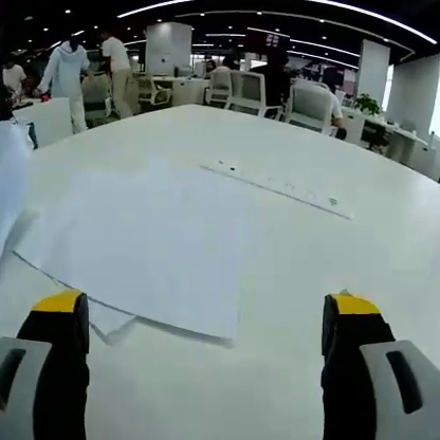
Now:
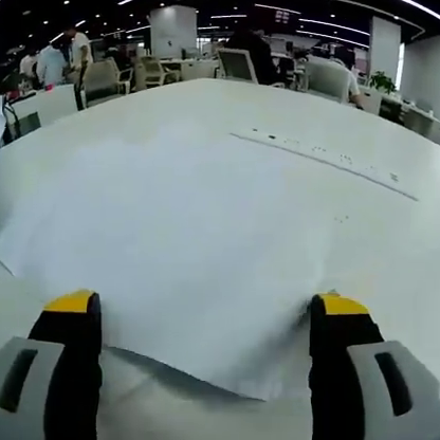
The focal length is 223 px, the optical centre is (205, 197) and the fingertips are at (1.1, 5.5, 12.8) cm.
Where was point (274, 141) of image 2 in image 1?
[247, 176]
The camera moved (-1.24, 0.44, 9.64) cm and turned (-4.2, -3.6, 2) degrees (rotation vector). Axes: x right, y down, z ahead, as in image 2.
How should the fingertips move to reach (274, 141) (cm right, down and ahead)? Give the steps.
In image 1: (247, 176)
Lens distortion: too large to triangulate
Estimated depth ≈ 30.4 cm
Right of the camera ≈ 9.9 cm
Down from the camera ≈ -8.2 cm
From the fingertips = (right, down, depth) − fingertips = (9.9, -8.2, 30.4) − (1.1, 5.5, 12.8) = (8.8, -13.7, 17.6) cm
Between the fingers? no
